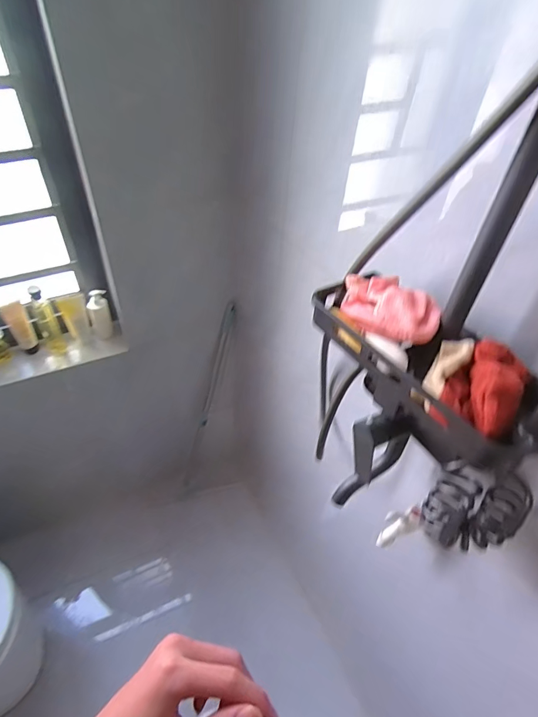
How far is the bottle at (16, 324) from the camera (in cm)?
113.4
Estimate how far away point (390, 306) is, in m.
0.45
